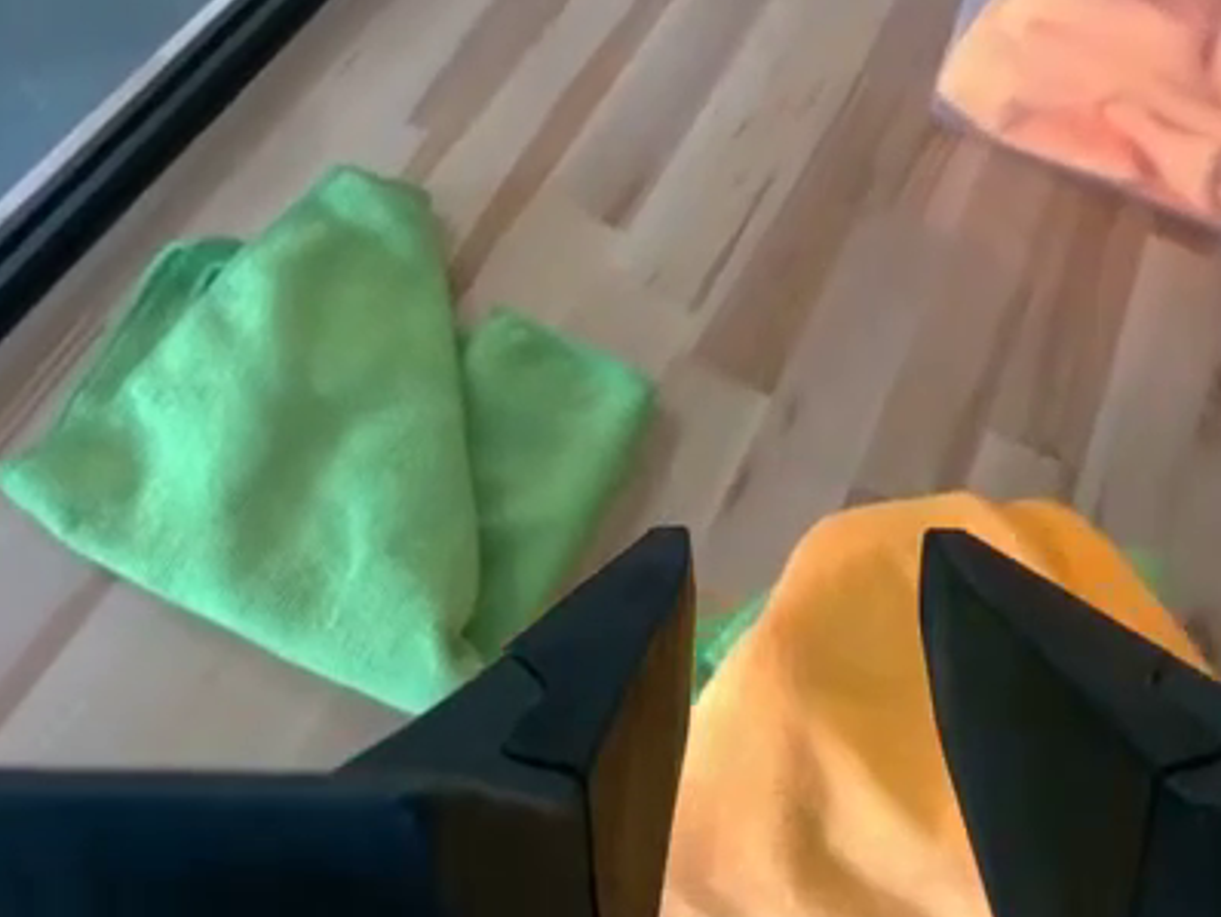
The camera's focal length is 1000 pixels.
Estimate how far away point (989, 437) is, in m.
0.422
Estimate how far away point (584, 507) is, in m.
0.371
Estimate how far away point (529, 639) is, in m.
0.076
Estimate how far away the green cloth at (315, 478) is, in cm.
36.2
